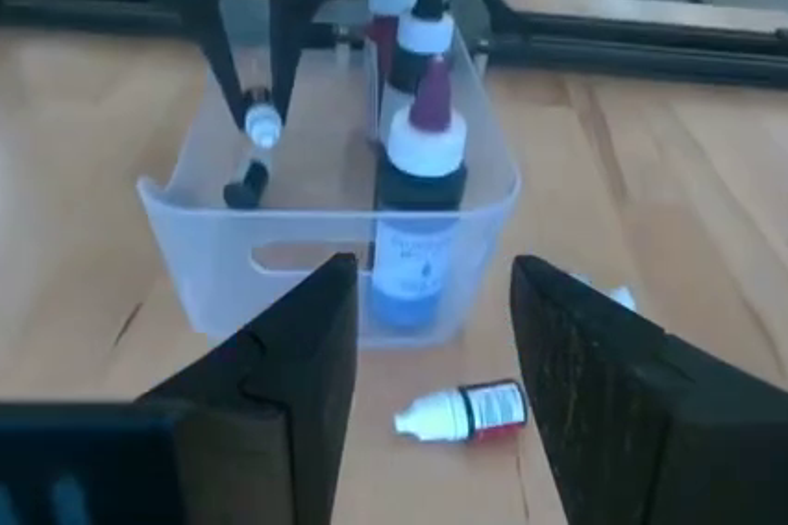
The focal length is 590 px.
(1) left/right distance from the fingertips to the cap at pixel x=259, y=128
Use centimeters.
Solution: 7.5 centimetres to the left.
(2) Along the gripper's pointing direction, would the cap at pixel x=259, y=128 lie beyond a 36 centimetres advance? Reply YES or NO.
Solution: NO.
